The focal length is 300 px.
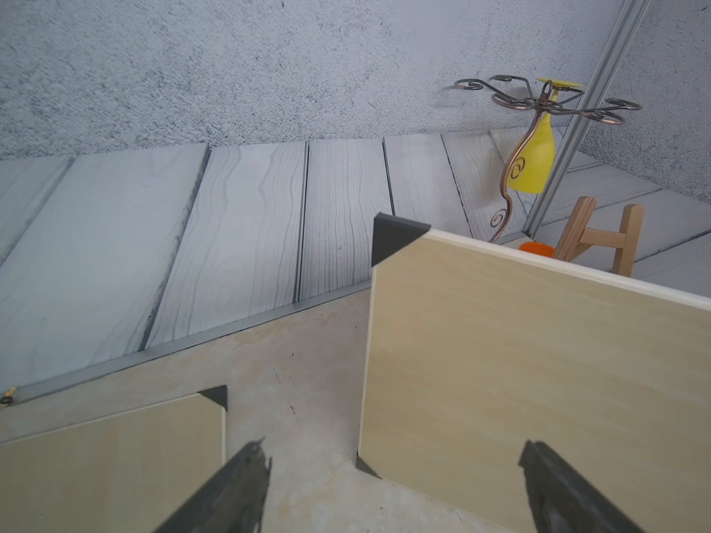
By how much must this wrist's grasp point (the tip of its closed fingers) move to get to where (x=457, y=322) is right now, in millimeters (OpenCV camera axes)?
(49, -25, 74)

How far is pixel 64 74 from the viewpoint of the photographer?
293 millimetres

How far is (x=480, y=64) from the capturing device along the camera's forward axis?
0.483m

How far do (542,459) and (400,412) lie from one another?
0.174 meters

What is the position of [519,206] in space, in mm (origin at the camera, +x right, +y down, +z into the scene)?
(432, -145, 744)

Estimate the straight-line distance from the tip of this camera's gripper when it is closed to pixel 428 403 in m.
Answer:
0.137

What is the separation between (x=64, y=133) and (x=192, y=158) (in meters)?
0.101

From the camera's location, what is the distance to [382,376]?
22.1cm

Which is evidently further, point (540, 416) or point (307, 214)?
point (307, 214)

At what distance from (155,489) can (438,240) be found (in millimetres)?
376

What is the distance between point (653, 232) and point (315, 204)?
0.695m

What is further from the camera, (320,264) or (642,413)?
(320,264)

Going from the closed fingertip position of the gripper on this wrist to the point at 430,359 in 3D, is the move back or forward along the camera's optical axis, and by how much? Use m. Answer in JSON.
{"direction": "forward", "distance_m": 0.098}

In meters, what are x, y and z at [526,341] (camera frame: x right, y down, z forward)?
(0.095, 0.039, 0.153)

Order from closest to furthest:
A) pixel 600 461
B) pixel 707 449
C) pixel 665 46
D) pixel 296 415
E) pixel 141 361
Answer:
pixel 707 449, pixel 600 461, pixel 296 415, pixel 141 361, pixel 665 46

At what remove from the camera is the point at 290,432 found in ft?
1.200

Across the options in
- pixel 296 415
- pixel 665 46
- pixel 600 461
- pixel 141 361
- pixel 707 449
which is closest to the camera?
pixel 707 449

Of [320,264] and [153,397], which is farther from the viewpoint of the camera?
[320,264]

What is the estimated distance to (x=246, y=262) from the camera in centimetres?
46.4

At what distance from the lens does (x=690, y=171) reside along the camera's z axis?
0.518 m

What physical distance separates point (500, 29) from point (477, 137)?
15.2 cm

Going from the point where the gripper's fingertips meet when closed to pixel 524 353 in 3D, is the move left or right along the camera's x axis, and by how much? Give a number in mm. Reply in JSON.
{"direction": "right", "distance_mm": 86}

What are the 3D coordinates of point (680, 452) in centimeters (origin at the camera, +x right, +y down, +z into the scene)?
(18.7, 10.0, 14.6)

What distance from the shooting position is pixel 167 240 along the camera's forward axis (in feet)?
1.305

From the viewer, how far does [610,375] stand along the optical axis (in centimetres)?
14.3

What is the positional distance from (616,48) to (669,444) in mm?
745

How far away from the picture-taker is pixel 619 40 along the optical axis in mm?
559
